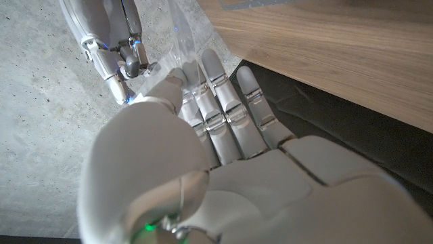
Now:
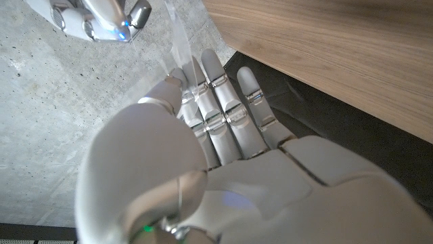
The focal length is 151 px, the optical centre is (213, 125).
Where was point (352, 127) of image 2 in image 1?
[367, 128]
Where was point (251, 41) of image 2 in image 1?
[257, 50]
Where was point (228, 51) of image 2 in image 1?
[234, 59]
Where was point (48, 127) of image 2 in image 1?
[73, 145]
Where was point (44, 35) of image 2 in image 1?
[69, 63]
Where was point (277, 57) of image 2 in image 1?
[284, 63]
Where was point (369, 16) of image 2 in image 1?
[372, 26]
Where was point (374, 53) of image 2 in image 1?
[381, 58]
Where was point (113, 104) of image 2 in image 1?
hidden
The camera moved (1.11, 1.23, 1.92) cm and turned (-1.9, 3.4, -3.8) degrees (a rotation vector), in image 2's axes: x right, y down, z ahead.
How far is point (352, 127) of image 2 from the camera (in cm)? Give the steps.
Same point in image 1: (367, 128)
Lens distortion: small
Corrected for the turn = (367, 128) rotated by (1.9, -3.4, 3.8) degrees = (349, 132)
Shift in y = 132 − 127 = 5 px, too small to triangulate
Estimated depth ≈ 32.8 cm
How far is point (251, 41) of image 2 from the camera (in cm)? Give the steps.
Same point in image 1: (257, 50)
Lens distortion: small, but non-square pixels can throw off triangulation
Estimated depth ≈ 54.1 cm
